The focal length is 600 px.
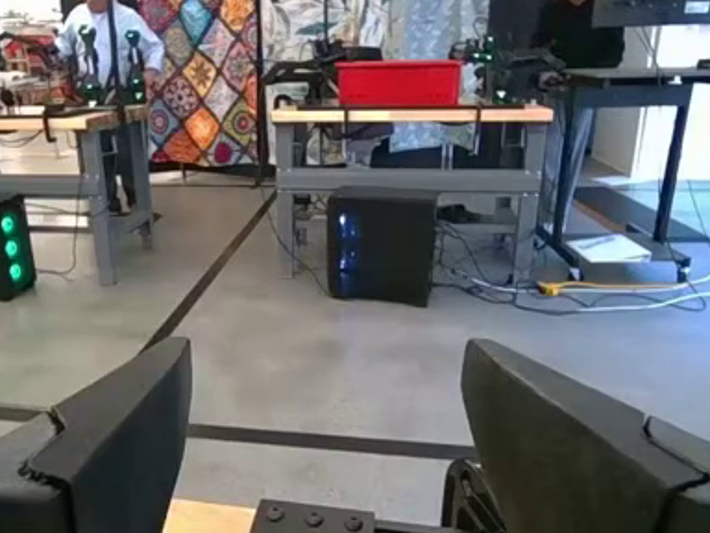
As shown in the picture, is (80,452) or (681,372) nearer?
(80,452)

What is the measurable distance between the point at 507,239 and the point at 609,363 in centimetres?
106.3

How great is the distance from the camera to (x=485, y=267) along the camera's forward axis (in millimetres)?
3117

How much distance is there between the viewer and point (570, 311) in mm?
2781

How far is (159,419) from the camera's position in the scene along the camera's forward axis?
82 millimetres

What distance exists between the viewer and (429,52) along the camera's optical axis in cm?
507.7

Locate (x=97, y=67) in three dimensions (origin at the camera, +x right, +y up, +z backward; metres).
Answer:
(-1.401, 1.081, -3.079)

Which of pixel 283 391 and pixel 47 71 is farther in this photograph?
pixel 47 71

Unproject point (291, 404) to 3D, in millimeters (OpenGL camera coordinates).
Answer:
(-219, -460, -1991)

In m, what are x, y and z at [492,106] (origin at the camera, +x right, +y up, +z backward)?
(0.585, 0.697, -2.698)

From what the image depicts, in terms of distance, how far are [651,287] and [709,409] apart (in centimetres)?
107.6

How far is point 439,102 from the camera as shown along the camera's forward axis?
2.69 metres

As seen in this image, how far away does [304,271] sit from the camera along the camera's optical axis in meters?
3.19

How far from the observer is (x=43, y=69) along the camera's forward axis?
2957mm

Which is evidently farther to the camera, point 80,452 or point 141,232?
point 141,232

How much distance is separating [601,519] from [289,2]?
5.23 meters

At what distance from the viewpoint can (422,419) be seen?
1944 mm

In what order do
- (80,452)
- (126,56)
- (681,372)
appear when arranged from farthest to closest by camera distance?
1. (126,56)
2. (681,372)
3. (80,452)

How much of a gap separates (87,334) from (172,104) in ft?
10.66

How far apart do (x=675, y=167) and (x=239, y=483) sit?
268.6cm

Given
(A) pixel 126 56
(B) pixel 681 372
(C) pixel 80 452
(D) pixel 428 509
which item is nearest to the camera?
(C) pixel 80 452

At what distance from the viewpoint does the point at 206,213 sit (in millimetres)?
4203

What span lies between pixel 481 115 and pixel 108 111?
1755 millimetres
